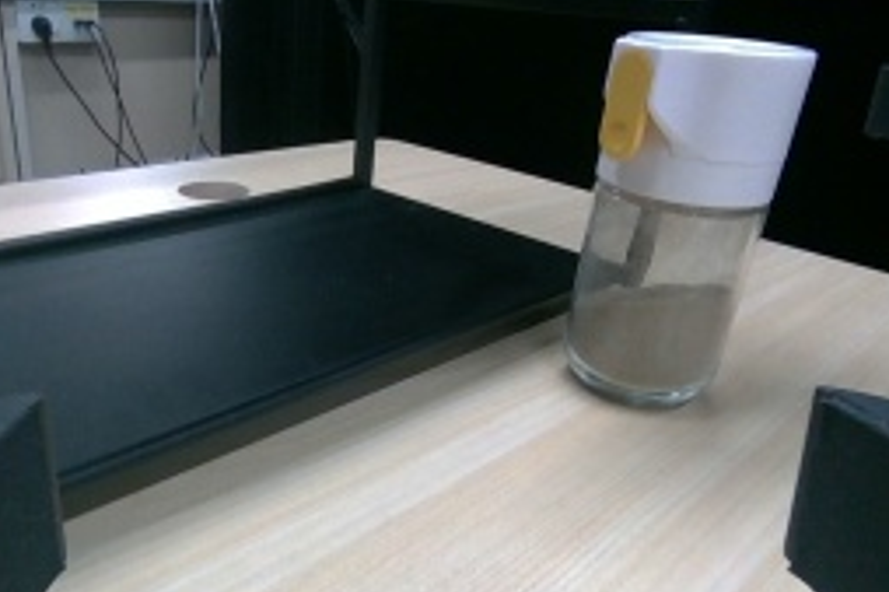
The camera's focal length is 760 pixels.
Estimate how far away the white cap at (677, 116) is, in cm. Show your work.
True span ~ 5.6 cm
Edge pixels: (607, 108), (791, 131)
Span in the image = sqrt((791 - 607)**2 + (131 - 108)**2) = 185 px
Depth = focal length * true span / span in the image = 760 * 5.6 / 185 = 23.0 cm
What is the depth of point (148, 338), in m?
0.286
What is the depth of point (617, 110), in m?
0.239
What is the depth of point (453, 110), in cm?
142.6
